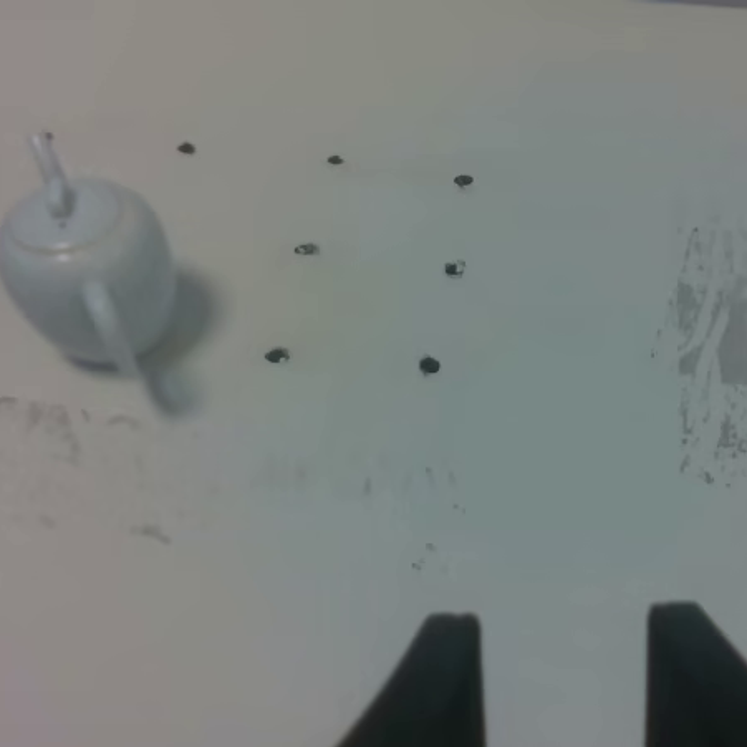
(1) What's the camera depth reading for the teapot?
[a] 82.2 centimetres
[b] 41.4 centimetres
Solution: [b] 41.4 centimetres
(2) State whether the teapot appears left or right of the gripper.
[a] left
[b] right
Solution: [a] left
